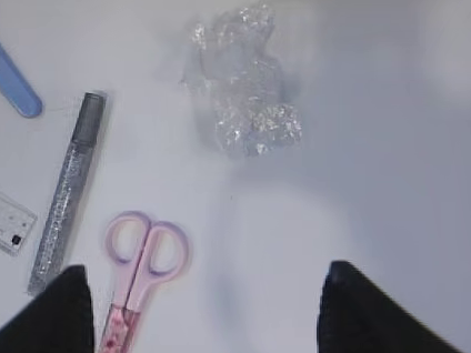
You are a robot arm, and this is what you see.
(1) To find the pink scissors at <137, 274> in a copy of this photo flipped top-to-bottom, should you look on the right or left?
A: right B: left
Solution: B
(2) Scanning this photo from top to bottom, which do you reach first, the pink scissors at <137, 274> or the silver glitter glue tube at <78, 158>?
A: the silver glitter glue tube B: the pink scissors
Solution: A
